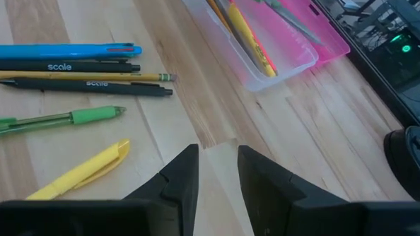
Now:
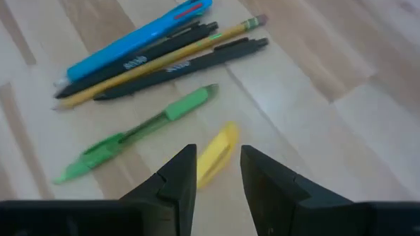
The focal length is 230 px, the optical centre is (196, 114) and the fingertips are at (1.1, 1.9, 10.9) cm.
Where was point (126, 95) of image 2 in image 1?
[37, 90]
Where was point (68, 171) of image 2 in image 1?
out of view
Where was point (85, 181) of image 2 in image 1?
out of view
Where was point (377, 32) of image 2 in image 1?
[241, 113]
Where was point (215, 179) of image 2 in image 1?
[93, 183]
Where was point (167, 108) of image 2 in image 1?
[73, 112]
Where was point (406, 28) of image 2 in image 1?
[256, 117]
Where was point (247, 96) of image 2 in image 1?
[145, 125]
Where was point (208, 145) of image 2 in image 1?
[100, 153]
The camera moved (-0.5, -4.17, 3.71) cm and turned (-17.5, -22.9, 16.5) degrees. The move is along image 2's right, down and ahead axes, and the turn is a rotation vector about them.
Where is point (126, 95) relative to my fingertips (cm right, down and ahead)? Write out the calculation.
Match in image 1: (37, 90)
Lens distortion: small
Without the rotation = (37, 90) rotated by (17.5, 22.9, -16.5) degrees = (134, 55)
Disparity in y = 55 − 95 = -40 px
Pixels from centre = 55 − 114 = -59 px
Depth = (focal length × move down − pixels from centre × move ahead) / disparity = (230 × (-4.17) − (-59) × 3.71) / (-40) = (-959.1 − (-218.89)) / (-40) = -740.21 / (-40) = 18.5 cm
Right of the camera = (x − centre x) × depth / focal length = (126 − 196) × 18.5 / 230 = -5.6 cm
Down from the camera = (y − centre y) × depth / focal length = (95 − 114) × 18.5 / 230 = -1.5 cm
Offset = (right, down, depth) − fingertips = (-5.6, -1.5, 18.5) − (1.1, 1.9, 10.9) = (-6.7, -3.4, 7.6) cm
If I closed now, would that point be between the fingertips? no
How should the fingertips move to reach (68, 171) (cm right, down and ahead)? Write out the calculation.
Match in image 1: out of view, so can't triangulate
Estimated depth ≈ 16.9 cm
Right of the camera = (x − centre x) × depth / focal length = (68 − 196) × 16.9 / 230 = -9.4 cm
Down from the camera = (y − centre y) × depth / focal length = (171 − 114) × 16.9 / 230 = 4.2 cm
Offset = (right, down, depth) − fingertips = (-9.4, 4.2, 16.9) − (1.1, 1.9, 10.9) = (-10.5, 2.3, 6.0) cm
If I closed now, would that point be between the fingertips? no
